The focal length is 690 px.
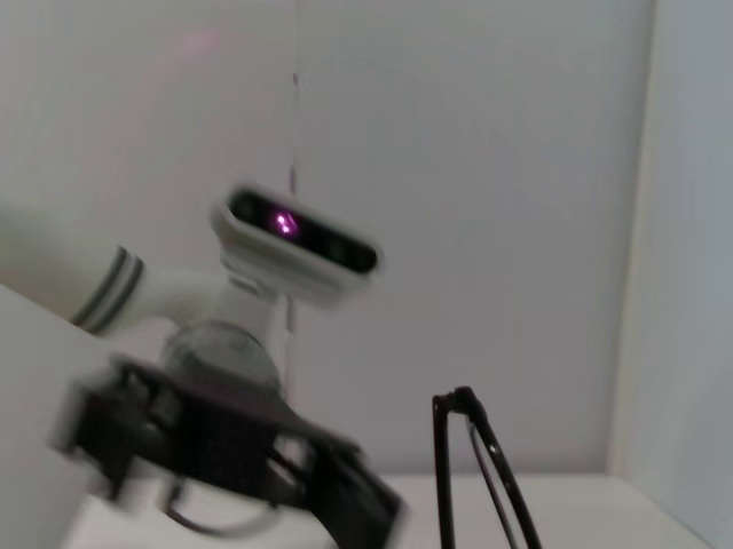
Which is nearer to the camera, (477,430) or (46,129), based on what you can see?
(46,129)

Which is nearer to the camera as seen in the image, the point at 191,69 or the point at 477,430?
the point at 191,69

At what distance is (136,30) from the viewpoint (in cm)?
64.4

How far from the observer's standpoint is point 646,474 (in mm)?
735

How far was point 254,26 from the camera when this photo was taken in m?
0.658

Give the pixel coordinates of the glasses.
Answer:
(441, 482)

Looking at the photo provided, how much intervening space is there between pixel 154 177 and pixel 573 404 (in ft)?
1.662

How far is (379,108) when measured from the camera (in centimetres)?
68.9

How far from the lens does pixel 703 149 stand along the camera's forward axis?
2.147 ft

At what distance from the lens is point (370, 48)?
2.222 ft

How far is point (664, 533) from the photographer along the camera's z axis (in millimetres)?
658

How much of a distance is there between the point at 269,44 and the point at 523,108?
262 mm

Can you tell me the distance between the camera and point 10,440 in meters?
0.695

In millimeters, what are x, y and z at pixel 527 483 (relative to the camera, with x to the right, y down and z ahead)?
(163, 221, 745)

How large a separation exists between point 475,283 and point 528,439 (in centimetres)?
19.1

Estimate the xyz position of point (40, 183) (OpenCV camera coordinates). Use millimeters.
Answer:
(-313, -88, 656)

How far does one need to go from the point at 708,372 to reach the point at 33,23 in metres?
0.690
